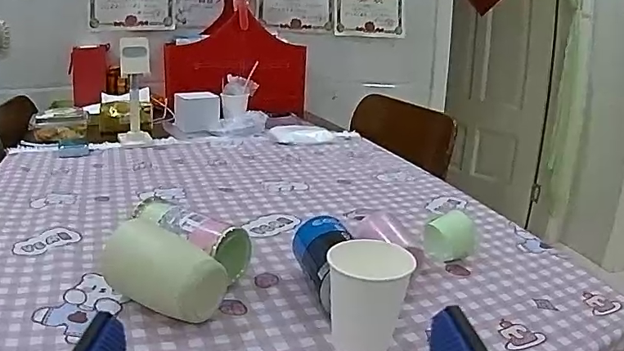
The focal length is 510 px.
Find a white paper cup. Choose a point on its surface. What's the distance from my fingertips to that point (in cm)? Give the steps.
Where the fingertips would meet: pixel (274, 317), depth: about 13.1 cm
White paper cup: pixel (368, 272), depth: about 39.4 cm
Ahead = object depth - fingertip depth = 39.4 - 13.1 = 26.3 cm
Right of the fingertips: about 7.4 cm
Down from the fingertips: about 3.4 cm
Distance = sqrt(ahead^2 + right^2 + down^2) = sqrt(26.3^2 + 7.4^2 + 3.4^2) = 27.5 cm
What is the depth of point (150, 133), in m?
1.182
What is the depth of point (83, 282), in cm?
51.3
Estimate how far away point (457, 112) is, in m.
2.673
